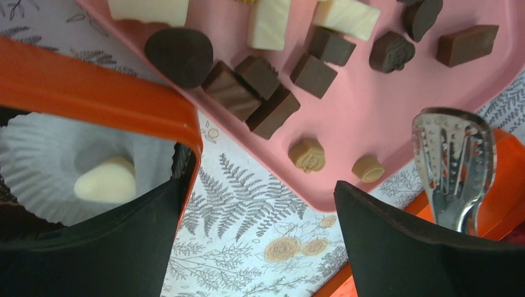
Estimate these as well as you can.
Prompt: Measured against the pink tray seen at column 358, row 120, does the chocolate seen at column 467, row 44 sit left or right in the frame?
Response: right

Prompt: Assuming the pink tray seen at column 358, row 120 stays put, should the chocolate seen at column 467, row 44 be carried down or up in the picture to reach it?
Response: down

